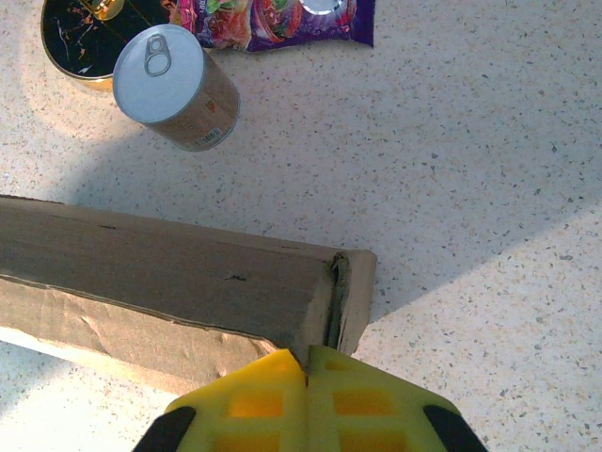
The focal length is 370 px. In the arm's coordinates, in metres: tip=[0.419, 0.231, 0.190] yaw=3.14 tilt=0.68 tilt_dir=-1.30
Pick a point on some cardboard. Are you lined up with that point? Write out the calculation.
Cardboard: at (166, 305)
Going straight down, the gripper lands at: (359, 325)
Gap right in the image ≈ -0.030 m
Gap up in the image ≈ 0.016 m
Image right, in the arm's axes = (cos(yaw), sin(yaw)) = (cos(3.14), sin(3.14)) = (-1.000, 0.002)
Image up, in the arm's axes = (-sin(yaw), cos(yaw)) = (-0.002, -1.000)
Move = gap right × image right + gap up × image up = -0.030 × (-1.000, 0.002) + 0.016 × (-0.002, -1.000) = (0.030, -0.016) m
Goal = tip + move = (0.419, 0.231) + (0.030, -0.016) = (0.449, 0.215) m
Distance to move = √(0.030² + (-0.016)²) = 0.034 m
Lined up (within 0.02 m)? 0.034 ≥ 0.02, so no
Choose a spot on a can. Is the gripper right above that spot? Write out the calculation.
Can: at (170, 87)
Going straight down, the gripper lands at: (359, 325)
Gap right in the image ≈ -0.121 m
Gap up in the image ≈ 0.167 m
Image right, in the arm's axes = (cos(yaw), sin(yaw)) = (cos(3.14), sin(3.14)) = (-1.000, 0.002)
Image up, in the arm's axes = (-sin(yaw), cos(yaw)) = (-0.002, -1.000)
Move = gap right × image right + gap up × image up = -0.121 × (-1.000, 0.002) + 0.167 × (-0.002, -1.000) = (0.121, -0.167) m
Goal = tip + move = (0.419, 0.231) + (0.121, -0.167) = (0.540, 0.064) m
Distance to move = √(0.121² + (-0.167)²) = 0.206 m
Lined up (within 0.02 m)? 0.206 ≥ 0.02, so no
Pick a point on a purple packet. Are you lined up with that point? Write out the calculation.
Purple packet: at (251, 25)
Going straight down, the gripper lands at: (359, 325)
Gap right in the image ≈ -0.074 m
Gap up in the image ≈ 0.234 m
Image right, in the arm's axes = (cos(yaw), sin(yaw)) = (cos(3.14), sin(3.14)) = (-1.000, 0.002)
Image up, in the arm's axes = (-sin(yaw), cos(yaw)) = (-0.002, -1.000)
Move = gap right × image right + gap up × image up = -0.074 × (-1.000, 0.002) + 0.234 × (-0.002, -1.000) = (0.074, -0.234) m
Goal = tip + move = (0.419, 0.231) + (0.074, -0.234) = (0.493, -0.003) m
Distance to move = √(0.074² + (-0.234)²) = 0.245 m
Lined up (within 0.02 m)? 0.245 ≥ 0.02, so no
